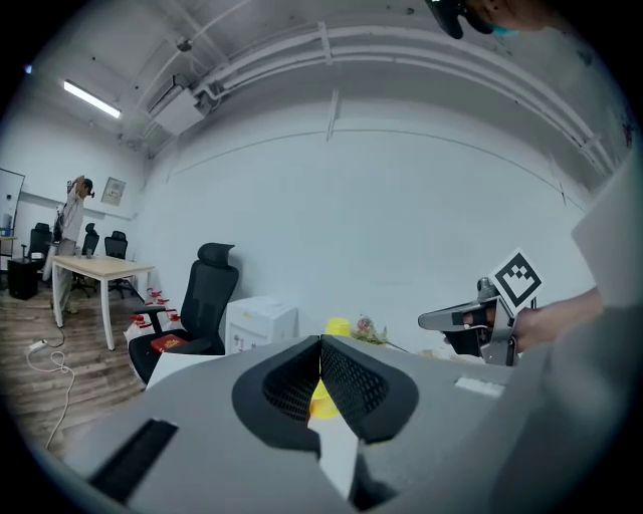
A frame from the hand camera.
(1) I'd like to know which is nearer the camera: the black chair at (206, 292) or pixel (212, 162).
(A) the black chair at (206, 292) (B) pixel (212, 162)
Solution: (A)
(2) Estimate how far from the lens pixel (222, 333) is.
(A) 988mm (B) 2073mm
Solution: (A)
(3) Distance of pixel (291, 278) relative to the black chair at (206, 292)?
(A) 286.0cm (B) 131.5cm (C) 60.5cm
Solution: (C)
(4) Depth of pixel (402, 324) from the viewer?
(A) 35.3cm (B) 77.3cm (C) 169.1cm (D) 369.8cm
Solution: (B)
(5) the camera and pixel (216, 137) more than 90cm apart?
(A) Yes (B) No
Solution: (A)
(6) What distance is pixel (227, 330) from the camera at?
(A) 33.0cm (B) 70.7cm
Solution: (B)
